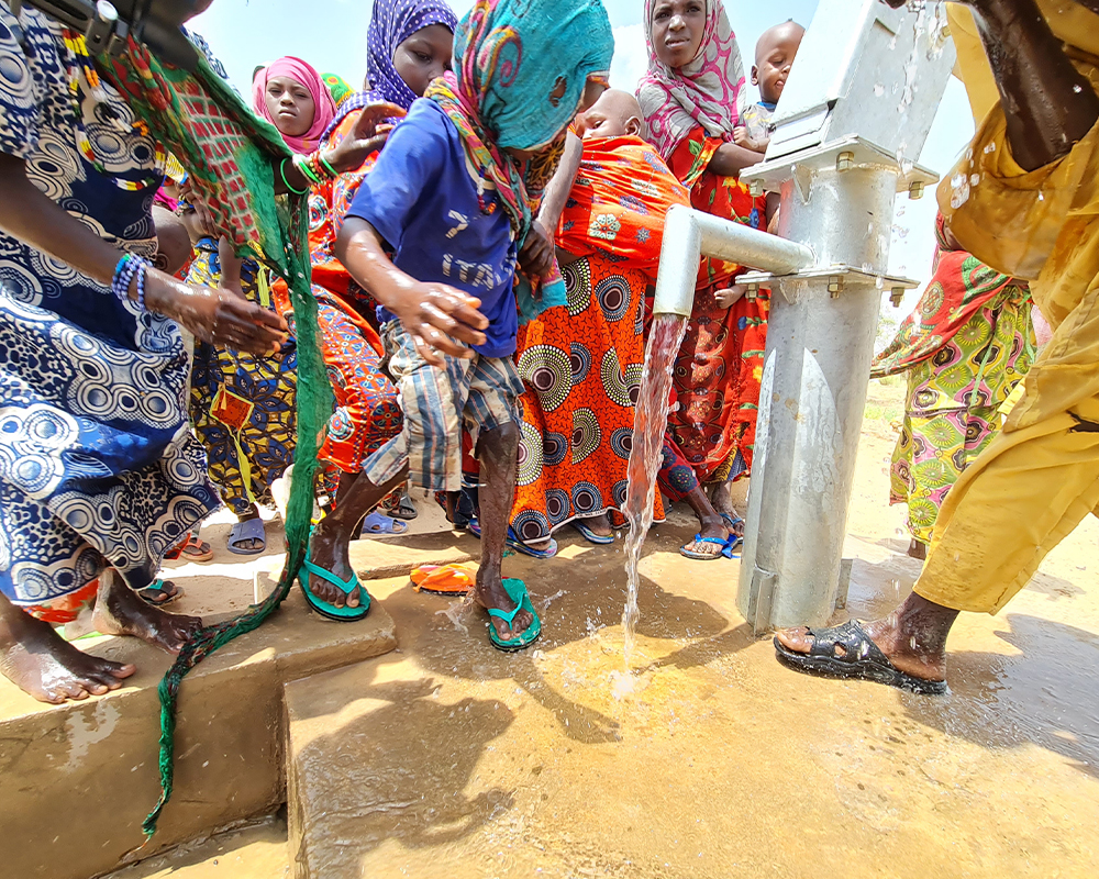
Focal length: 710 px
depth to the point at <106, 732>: 0.955m.
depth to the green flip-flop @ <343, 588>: 1.186m.
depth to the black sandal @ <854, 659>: 1.138m.
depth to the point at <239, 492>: 1.678m.
